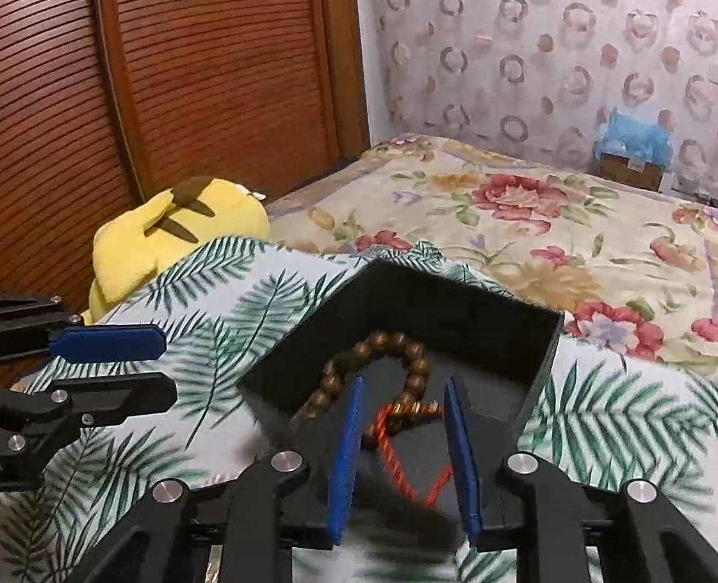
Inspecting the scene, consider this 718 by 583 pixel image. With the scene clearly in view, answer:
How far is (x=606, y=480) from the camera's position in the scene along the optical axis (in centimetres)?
16.3

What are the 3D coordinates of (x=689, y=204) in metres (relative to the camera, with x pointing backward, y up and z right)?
(-0.880, 0.275, 1.008)

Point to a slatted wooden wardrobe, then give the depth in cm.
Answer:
(150, 51), 69.6 cm

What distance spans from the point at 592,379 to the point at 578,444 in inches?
1.95

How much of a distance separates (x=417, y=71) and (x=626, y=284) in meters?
1.743

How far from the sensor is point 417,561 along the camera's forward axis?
0.511 ft

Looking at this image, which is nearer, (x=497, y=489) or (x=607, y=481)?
(x=497, y=489)

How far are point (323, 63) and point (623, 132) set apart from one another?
1372mm

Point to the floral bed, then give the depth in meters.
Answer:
(535, 224), 0.909 meters

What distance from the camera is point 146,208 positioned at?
2.096 ft

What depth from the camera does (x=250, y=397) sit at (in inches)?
7.24

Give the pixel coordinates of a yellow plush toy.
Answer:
(176, 233)

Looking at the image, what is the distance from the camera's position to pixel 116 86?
66.5cm

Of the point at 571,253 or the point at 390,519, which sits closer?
the point at 390,519

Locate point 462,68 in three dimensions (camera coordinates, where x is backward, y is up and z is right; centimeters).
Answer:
(-176.4, 116.0, 50.6)

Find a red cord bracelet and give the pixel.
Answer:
(400, 451)

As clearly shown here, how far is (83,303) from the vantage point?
78.5 centimetres

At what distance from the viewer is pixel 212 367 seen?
0.925ft

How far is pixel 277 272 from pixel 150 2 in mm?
812

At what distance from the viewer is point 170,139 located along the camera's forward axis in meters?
0.833

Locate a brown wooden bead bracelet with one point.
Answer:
(400, 349)

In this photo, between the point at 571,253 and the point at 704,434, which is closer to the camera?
the point at 704,434
